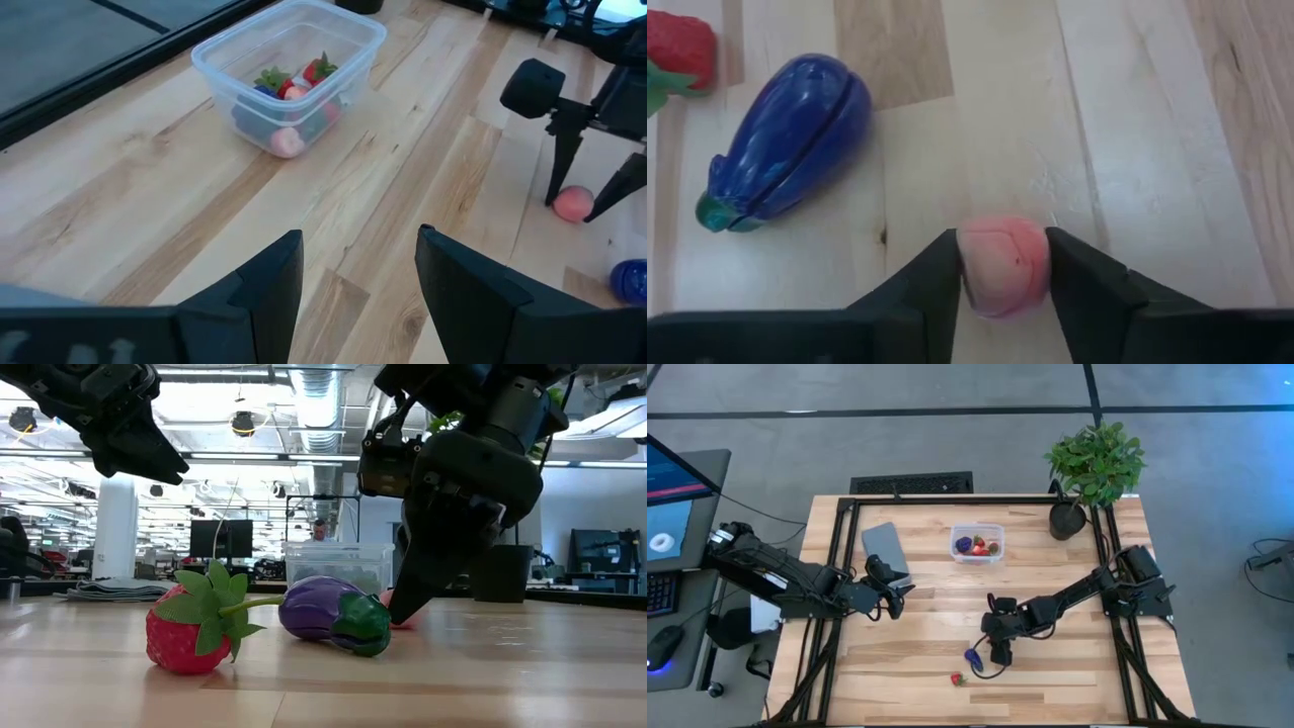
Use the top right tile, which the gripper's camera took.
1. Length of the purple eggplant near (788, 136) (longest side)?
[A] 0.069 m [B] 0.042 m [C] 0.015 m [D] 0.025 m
A
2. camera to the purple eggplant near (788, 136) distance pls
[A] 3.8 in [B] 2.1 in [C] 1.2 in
A
